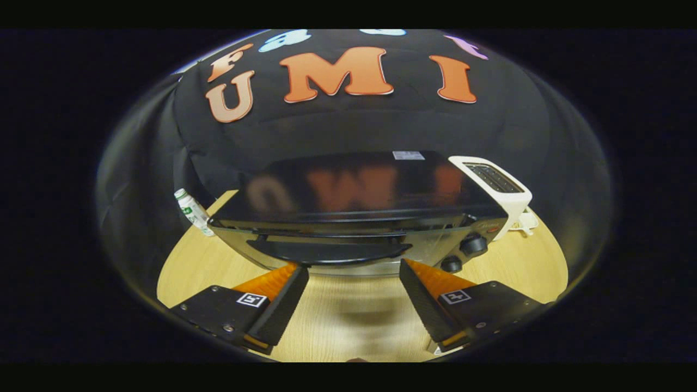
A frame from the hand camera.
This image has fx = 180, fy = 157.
Seen from the camera, the white slot toaster seen at (x=498, y=188) lies at a depth of 27.7 cm.
The segment joining the white slot toaster seen at (x=498, y=188) and the black toaster oven seen at (x=359, y=201) has a length of 30.5 cm.
The wooden table seen at (x=348, y=321) has a depth from the camera of 23.0 cm.
The surface at (x=481, y=267) lies at a distance from the wooden table seen at (x=348, y=321) of about 27.7 cm.
The segment joining the surface at (x=360, y=296) and the surface at (x=302, y=198) has a length of 21.4 cm.
The straight-line distance between the surface at (x=250, y=215) and the surface at (x=359, y=296) is 23.1 cm.
The distance from the camera to the surface at (x=371, y=335) is 20.2 cm.
